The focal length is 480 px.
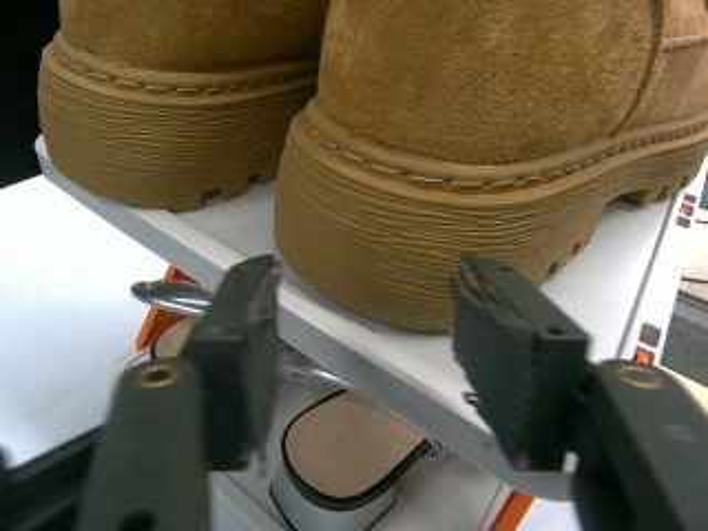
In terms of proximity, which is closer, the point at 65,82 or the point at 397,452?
the point at 65,82

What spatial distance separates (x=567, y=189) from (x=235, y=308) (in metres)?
0.097

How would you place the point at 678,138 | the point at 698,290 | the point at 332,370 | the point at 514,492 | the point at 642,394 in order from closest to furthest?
the point at 642,394, the point at 332,370, the point at 678,138, the point at 514,492, the point at 698,290

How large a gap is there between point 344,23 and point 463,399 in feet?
0.321

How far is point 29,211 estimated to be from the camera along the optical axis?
1.408ft

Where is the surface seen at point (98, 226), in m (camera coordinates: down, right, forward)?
(-0.035, -0.232, 0.422)

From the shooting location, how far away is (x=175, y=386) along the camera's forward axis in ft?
0.206

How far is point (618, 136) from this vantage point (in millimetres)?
148

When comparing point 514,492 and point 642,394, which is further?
point 514,492

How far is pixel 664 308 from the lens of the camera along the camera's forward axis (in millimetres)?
153

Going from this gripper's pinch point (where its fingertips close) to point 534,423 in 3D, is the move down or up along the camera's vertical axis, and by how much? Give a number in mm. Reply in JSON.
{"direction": "down", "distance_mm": 18}

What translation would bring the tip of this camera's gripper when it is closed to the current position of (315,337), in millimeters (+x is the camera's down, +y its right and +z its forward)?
(13, -13, 20)

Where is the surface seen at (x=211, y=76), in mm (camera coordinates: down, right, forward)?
(-61, -46, 152)

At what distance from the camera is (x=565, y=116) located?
4.77 inches

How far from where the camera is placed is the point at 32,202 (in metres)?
0.440

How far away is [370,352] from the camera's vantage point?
0.412ft

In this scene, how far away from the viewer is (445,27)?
107mm

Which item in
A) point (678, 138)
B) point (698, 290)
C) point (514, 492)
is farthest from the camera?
point (698, 290)

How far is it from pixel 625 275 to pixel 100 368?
0.996ft

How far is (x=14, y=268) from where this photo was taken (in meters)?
0.369

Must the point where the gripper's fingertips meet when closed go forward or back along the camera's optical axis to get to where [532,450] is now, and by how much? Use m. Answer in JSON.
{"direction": "back", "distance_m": 0.036}

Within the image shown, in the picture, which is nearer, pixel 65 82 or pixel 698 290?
pixel 65 82

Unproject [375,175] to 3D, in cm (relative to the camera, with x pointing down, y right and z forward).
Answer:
(-2.3, 0.5, 12.3)

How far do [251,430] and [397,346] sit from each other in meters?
0.065

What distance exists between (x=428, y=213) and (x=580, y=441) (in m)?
0.062

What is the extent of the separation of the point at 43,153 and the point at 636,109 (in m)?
0.210

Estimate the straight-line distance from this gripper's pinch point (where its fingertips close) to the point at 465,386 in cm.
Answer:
3.5
